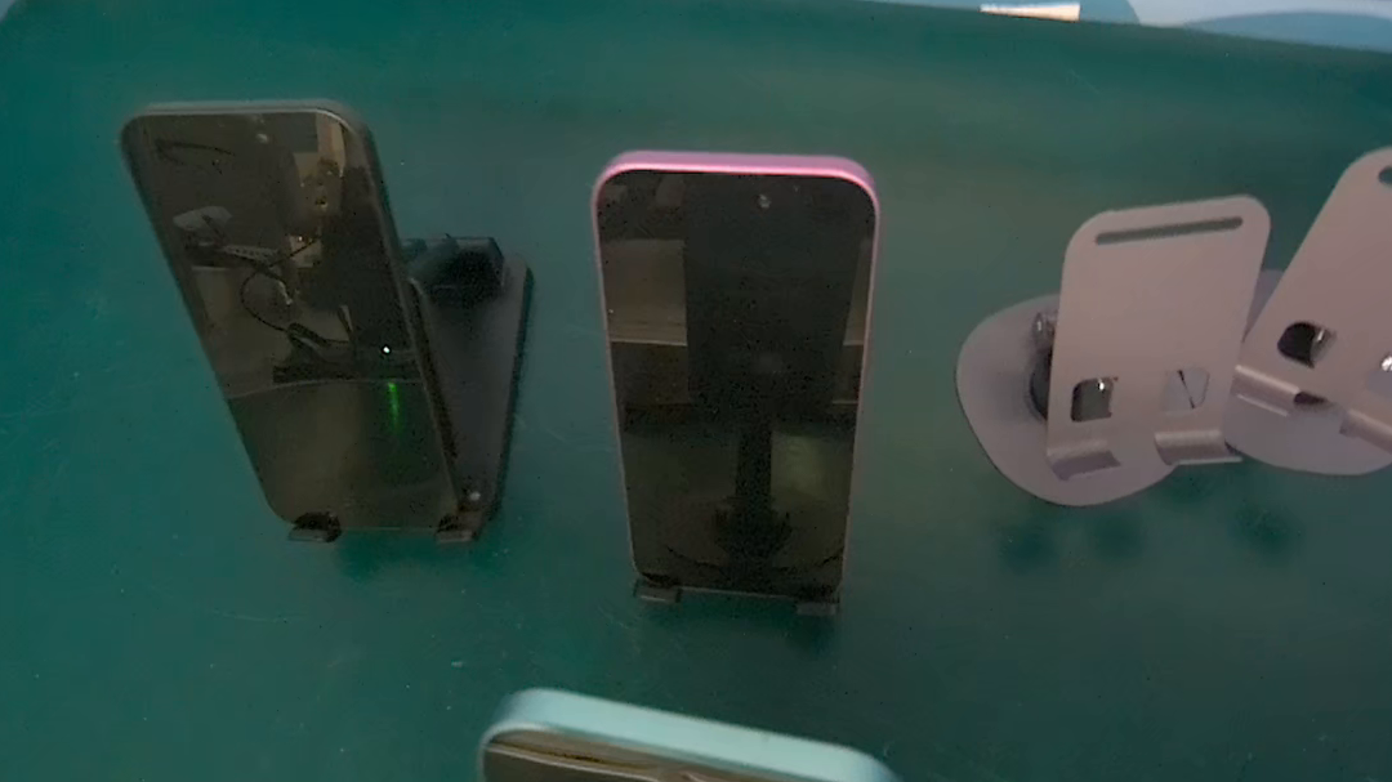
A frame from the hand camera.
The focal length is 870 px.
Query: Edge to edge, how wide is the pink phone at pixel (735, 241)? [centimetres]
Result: Maybe 6.9 cm.
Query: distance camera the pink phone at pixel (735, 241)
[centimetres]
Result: 21.5 cm or so.
